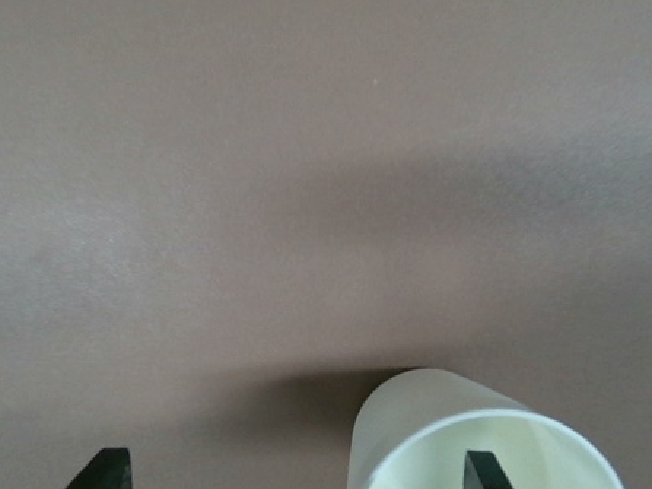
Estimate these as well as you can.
### what is distance of the point at (213, 259) to the camera
(Unit: inches)
8.5 inches.

### What's the depth of the point at (32, 393) in this frame, in inches?
8.5 inches.

### The point at (569, 137) is how far from the camera, in inches?
8.7 inches.

### Let me check the distance from the point at (473, 402) to the point at (213, 259). (Unit: inches)
4.4 inches.

### Distance from camera to the point at (114, 432) minus distance to the point at (473, 402): what is it, in inches?
2.5 inches.

### How much distance lies between the point at (32, 393) and the point at (167, 175), point to point, in inches?
3.9 inches.

### Distance of the point at (114, 432) relative to the point at (569, 137), in inches?
8.3 inches.

